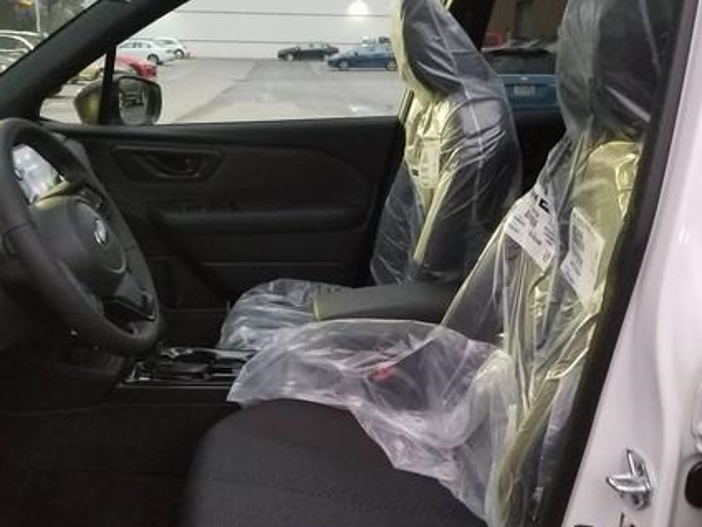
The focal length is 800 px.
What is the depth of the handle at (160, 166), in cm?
215.9
